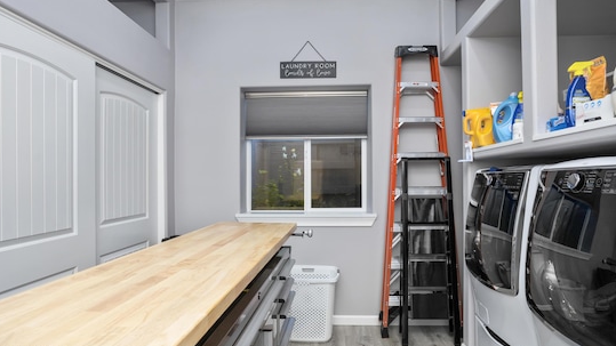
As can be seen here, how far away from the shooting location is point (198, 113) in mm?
3096

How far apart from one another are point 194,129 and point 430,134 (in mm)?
1990

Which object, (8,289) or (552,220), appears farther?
(8,289)

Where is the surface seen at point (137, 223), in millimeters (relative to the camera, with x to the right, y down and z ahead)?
(-1215, 359, 2619)

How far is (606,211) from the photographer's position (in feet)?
3.22

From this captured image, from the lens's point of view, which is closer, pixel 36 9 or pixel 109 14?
pixel 36 9

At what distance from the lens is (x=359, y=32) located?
294 cm

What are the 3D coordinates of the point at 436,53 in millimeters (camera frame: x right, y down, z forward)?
(1029, -963, 2786)

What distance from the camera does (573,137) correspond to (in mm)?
1243

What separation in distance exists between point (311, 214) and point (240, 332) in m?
2.06

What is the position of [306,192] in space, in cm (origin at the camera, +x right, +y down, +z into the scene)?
(-1, 17, 320)

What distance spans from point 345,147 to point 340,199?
0.47 m

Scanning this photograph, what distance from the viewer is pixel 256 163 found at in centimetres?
328

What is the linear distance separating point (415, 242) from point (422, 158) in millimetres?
658

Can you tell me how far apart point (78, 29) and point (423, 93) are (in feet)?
7.83

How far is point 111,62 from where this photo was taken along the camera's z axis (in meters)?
2.22

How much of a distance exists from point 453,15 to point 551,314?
2416mm

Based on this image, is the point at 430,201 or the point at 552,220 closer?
the point at 552,220

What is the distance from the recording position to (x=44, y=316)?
2.20 feet

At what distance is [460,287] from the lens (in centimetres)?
273

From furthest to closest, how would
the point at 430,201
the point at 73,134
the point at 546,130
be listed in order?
1. the point at 430,201
2. the point at 73,134
3. the point at 546,130

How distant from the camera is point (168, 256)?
117 cm

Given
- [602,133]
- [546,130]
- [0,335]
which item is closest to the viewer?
[0,335]
